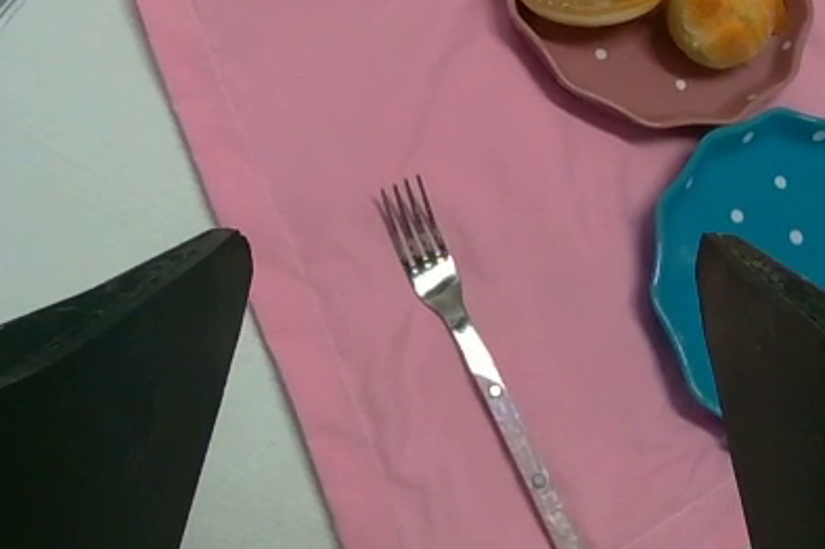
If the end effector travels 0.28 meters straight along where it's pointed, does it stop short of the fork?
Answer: Nope
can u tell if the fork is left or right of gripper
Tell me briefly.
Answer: I'd say left.
